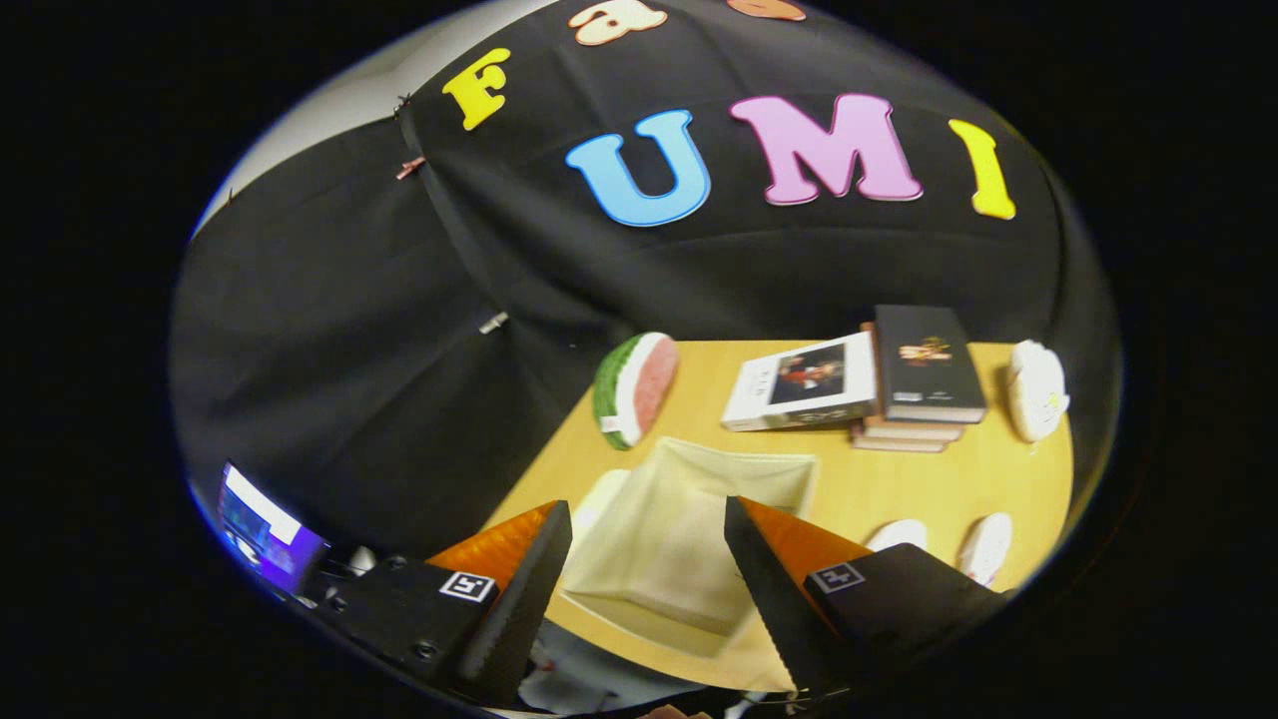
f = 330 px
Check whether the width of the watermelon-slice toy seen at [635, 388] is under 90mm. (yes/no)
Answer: No.
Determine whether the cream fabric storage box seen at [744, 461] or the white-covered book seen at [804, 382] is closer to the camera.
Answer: cream fabric storage box
